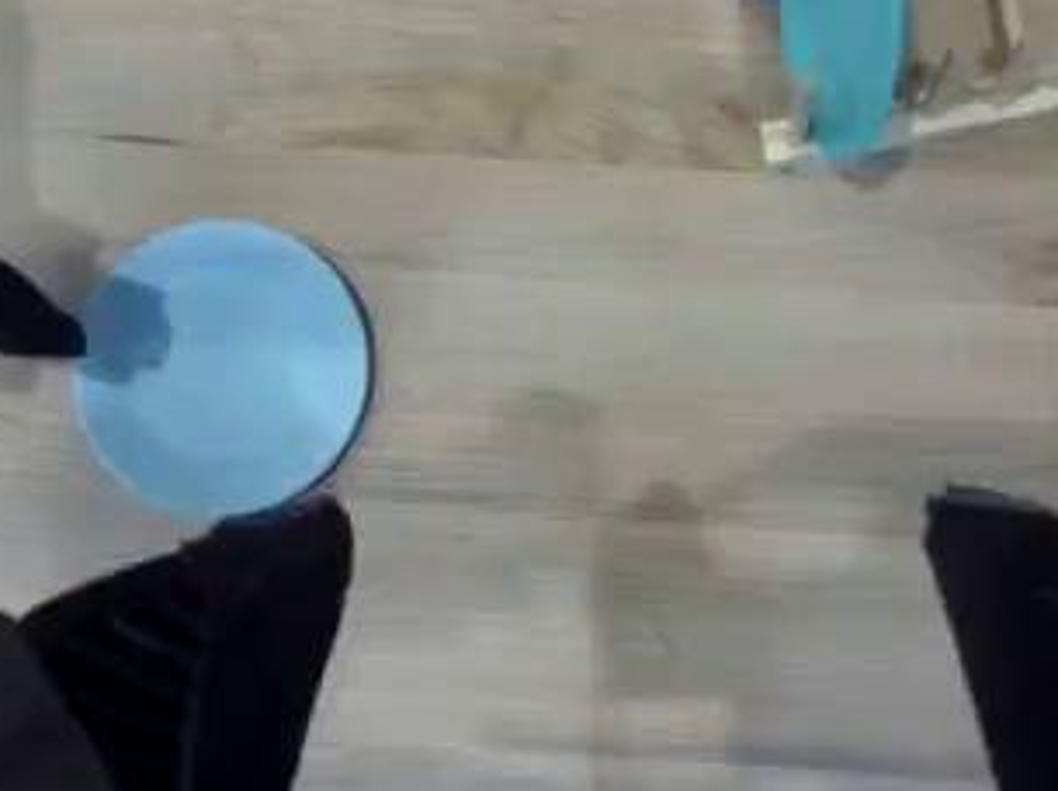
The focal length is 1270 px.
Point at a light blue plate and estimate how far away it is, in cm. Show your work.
Pixel: (223, 376)
Edge pixels: (78, 371), (372, 371)
Apparent size = 372 - 78 = 294 px
True size ≈ 11.5 cm
Distance = focal length * true size / apparent size = 1270 * 11.5 / 294 = 49.7 cm
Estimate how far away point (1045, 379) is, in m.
0.48
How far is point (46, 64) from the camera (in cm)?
50.6
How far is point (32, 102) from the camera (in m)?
0.51
